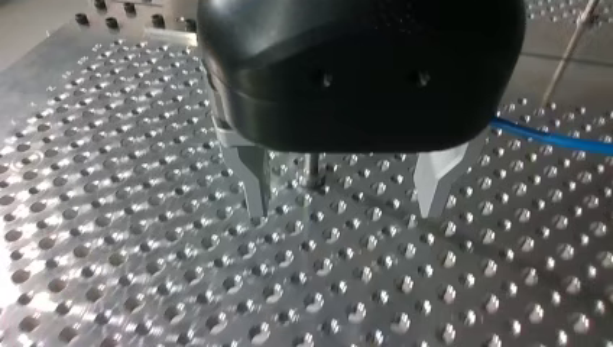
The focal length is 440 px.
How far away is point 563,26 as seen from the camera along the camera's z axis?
395 millimetres

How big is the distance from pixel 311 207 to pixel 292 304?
0.060m

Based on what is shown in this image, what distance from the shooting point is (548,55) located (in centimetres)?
36.1

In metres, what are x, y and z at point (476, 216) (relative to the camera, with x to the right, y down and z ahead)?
(0.091, 0.016, 0.244)

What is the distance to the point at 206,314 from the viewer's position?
0.203 m

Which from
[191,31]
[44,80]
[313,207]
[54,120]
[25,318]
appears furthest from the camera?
[191,31]

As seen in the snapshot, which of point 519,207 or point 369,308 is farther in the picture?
point 519,207

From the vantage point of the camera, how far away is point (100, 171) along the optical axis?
26.3 cm

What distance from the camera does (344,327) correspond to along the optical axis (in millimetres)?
200

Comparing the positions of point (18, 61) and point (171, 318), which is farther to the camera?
point (18, 61)

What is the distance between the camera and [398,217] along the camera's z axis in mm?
243

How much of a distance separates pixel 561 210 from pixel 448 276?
0.278 feet

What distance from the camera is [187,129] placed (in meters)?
0.291

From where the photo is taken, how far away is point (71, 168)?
26.4cm

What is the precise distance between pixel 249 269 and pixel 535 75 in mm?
269

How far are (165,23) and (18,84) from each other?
0.124m

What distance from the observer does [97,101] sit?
30.9 cm

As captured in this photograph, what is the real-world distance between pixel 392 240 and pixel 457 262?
3.4cm

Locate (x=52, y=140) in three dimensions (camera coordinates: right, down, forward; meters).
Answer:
(-0.165, -0.029, 0.281)

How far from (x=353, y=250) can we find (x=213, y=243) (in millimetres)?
74

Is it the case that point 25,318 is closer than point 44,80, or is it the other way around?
point 25,318

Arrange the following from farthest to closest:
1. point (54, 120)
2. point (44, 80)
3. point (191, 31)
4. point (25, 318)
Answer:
point (191, 31) > point (44, 80) > point (54, 120) > point (25, 318)

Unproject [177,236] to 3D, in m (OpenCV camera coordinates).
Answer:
(-0.071, 0.026, 0.234)
